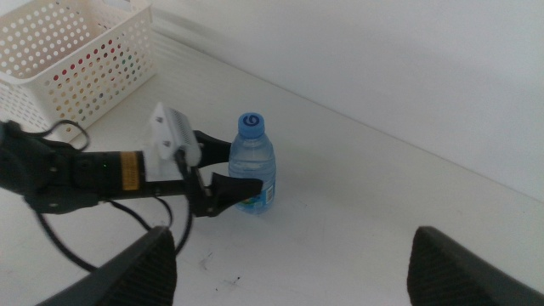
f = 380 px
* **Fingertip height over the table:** 38.1 centimeters
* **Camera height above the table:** 49.1 centimeters
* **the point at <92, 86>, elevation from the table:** 7.5 centimeters
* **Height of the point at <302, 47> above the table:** 10.6 centimeters
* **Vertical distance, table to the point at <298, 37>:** 12.3 centimeters
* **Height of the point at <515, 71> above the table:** 20.1 centimeters
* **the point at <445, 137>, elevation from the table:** 4.8 centimeters
